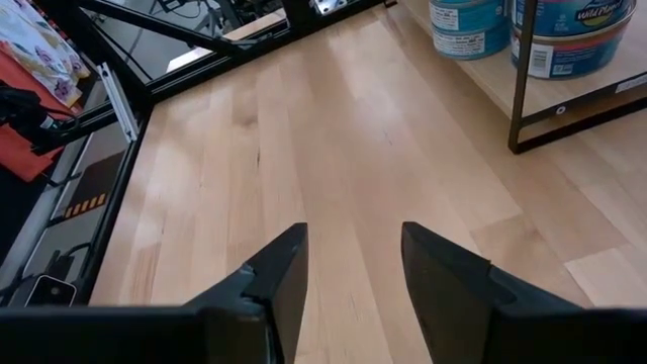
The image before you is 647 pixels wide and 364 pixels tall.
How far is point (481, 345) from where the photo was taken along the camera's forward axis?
0.201 feet

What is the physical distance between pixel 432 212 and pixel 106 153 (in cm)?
308.7

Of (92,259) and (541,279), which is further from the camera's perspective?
(92,259)

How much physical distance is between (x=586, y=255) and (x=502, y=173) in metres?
0.092

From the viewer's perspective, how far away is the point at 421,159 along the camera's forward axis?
1.131 feet

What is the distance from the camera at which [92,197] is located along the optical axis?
2.337m

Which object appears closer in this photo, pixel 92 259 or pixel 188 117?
pixel 92 259

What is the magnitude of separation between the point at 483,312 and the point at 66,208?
298.9cm

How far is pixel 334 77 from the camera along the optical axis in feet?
1.652

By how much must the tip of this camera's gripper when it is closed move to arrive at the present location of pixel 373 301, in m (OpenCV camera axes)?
(0.031, 0.080, 0.160)

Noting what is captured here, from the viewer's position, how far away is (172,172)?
1.639 ft

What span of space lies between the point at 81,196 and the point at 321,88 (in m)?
2.624

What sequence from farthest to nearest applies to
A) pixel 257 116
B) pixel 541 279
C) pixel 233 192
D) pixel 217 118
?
1. pixel 217 118
2. pixel 257 116
3. pixel 233 192
4. pixel 541 279

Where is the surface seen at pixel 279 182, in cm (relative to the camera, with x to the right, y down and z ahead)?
(-5.2, 0.1, 39.9)

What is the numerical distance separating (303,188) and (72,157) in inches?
132.59

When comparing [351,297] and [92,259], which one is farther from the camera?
[92,259]

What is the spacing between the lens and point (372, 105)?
42.7 centimetres

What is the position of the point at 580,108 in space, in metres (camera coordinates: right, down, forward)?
(0.228, -0.065, 0.289)

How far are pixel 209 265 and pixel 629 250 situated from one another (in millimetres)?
362

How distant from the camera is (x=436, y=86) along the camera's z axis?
16.03 inches

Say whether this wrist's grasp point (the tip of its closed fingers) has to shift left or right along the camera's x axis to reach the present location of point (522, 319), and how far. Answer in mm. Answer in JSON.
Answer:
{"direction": "right", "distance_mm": 20}

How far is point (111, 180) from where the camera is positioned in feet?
8.513

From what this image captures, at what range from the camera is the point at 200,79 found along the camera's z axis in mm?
666

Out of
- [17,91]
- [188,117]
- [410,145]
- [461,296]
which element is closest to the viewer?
[461,296]

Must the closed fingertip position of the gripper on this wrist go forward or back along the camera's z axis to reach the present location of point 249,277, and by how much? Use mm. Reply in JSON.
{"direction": "back", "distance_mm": 40}

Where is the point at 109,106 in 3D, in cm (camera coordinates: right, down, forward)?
(-47.1, -16.6, 72.3)

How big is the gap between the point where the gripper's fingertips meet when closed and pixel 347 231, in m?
0.215
